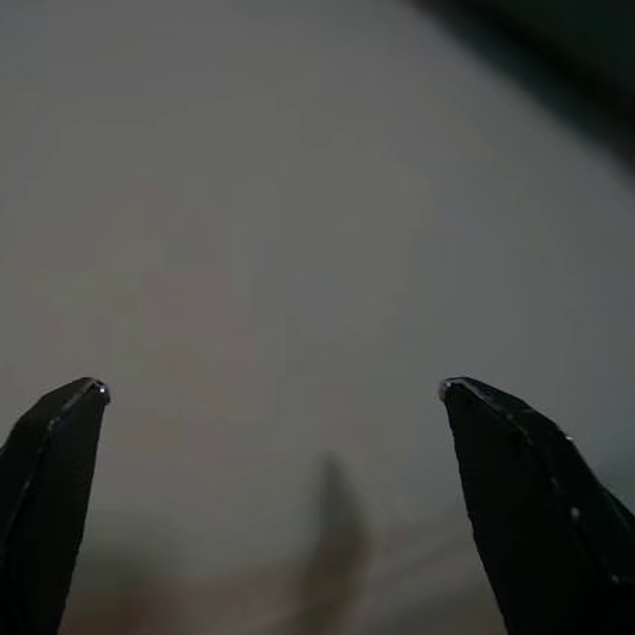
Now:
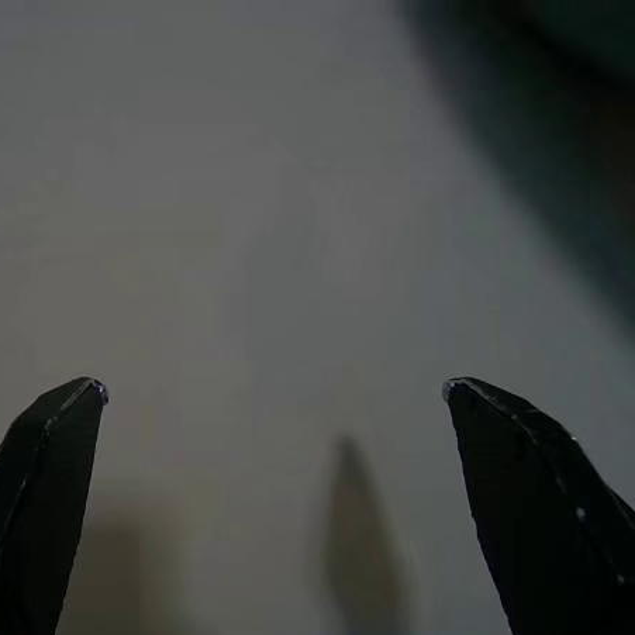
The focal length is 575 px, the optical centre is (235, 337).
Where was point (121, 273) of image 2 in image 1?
[51, 270]
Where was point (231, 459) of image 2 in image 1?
[124, 420]
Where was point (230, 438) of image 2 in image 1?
[125, 403]
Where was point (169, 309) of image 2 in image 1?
[87, 300]
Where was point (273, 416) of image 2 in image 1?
[163, 386]
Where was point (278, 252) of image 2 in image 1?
[183, 254]
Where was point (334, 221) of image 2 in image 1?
[233, 229]
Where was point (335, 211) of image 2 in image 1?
[236, 221]
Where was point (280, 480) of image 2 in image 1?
[163, 437]
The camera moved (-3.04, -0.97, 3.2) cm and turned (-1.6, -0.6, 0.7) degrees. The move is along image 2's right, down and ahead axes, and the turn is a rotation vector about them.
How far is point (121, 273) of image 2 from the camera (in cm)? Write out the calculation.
Match in image 1: (51, 270)
Lens distortion: small
With the camera's turn undone = (51, 270) rotated by (1.6, 0.6, -0.7) degrees = (56, 256)
Parallax in x = 56 − 121 = -65 px
Pixels from centre = 56 − 235 = -179 px
Depth = (focal length × move right − pixels from centre × move ahead) / parallax = (575 × (-3.04) − (-179) × 3.2) / (-65) = (-1748 − (-572.8)) / (-65) = -1175.2 / (-65) = 18.1 cm
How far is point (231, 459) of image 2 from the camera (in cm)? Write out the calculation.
Match in image 1: (124, 420)
Lens distortion: small
With the camera's turn undone = (124, 420) rotated by (1.6, 0.6, -0.7) degrees = (132, 405)
Parallax in x = 132 − 231 = -99 px
Pixels from centre = 132 − 235 = -103 px
Depth = (focal length × move right − pixels from centre × move ahead) / parallax = (575 × (-3.04) − (-103) × 3.2) / (-99) = (-1748 − (-329.6)) / (-99) = -1418.4 / (-99) = 14.3 cm
